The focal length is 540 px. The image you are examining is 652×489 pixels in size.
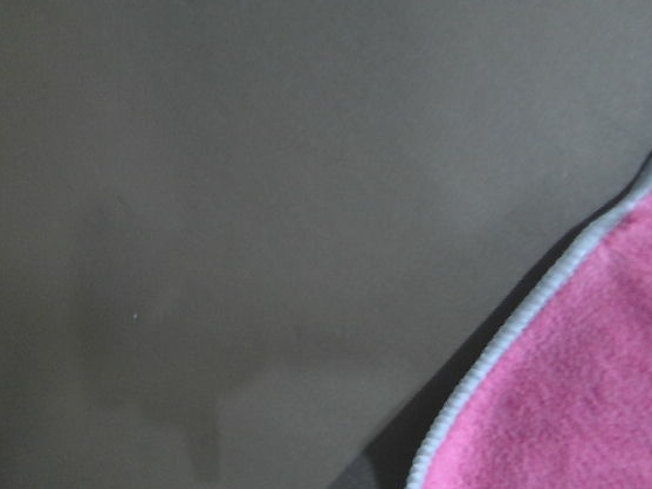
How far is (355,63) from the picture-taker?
6.77 inches

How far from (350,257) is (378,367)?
3.6cm

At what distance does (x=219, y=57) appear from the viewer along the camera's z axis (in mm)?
175

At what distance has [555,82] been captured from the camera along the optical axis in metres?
0.168

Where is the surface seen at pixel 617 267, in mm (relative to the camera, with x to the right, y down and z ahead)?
(89, 7, 164)

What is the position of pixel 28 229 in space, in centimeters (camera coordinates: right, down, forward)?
(-9.7, -0.5, 17.9)

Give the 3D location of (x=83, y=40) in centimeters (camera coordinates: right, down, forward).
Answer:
(-7.7, -6.5, 17.8)

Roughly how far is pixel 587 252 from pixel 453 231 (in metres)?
0.040

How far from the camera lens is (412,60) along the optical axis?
171 mm

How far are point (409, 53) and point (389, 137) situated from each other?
0.027 metres

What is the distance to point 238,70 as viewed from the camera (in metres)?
0.174

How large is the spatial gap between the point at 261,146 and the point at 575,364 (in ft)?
0.392

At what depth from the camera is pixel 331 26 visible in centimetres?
17.2

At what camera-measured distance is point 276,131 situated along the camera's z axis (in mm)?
174

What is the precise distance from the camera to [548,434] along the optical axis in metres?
0.167

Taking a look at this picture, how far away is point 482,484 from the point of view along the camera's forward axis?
0.170m

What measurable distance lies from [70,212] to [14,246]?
22mm

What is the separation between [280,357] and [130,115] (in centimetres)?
9.1
